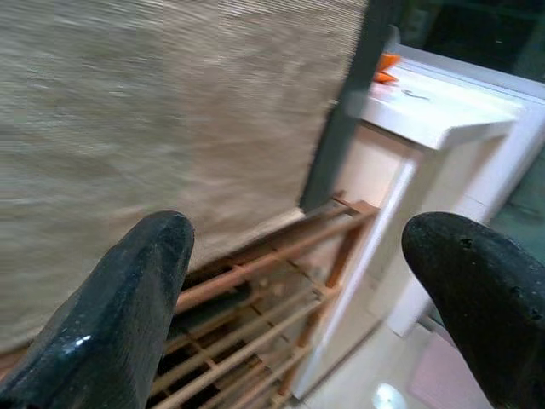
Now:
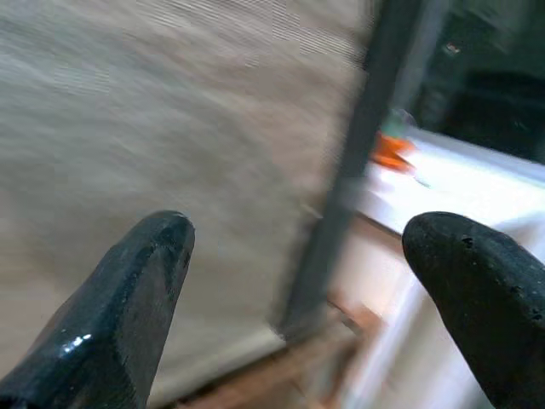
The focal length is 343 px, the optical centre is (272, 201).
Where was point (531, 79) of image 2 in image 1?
out of view
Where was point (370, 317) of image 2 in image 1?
[368, 208]
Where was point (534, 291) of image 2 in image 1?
on the gripper
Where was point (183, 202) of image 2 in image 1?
[252, 83]
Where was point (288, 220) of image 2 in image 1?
[320, 110]
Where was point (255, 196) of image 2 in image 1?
[300, 84]
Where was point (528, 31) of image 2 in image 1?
out of view
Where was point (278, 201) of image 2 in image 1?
[315, 91]
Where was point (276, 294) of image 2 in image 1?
[304, 178]
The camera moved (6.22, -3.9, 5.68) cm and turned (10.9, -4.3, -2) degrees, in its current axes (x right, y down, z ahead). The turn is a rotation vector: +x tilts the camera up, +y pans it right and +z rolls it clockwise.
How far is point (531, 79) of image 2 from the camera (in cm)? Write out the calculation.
Match in image 1: out of view, so can't triangulate
Estimated depth ~ 82.4 cm
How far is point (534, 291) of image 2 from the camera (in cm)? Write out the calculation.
Match in image 1: it moves with the camera, so can't triangulate
Estimated depth ~ 6.0 cm
